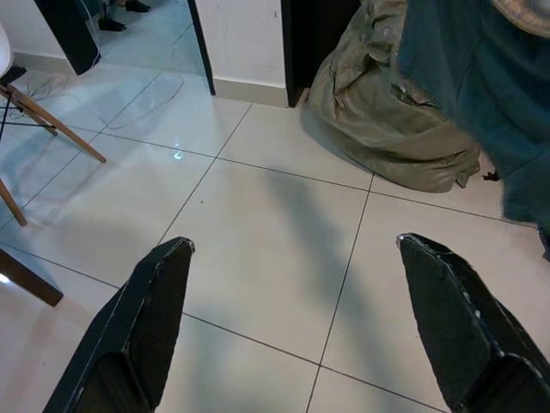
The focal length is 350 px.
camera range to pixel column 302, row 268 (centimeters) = 97.8
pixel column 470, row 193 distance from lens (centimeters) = 108.8
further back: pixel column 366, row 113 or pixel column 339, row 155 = pixel column 339, row 155
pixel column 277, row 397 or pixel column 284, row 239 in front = pixel column 277, row 397
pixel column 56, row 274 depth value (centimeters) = 100.9
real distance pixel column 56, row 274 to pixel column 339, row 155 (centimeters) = 95.3
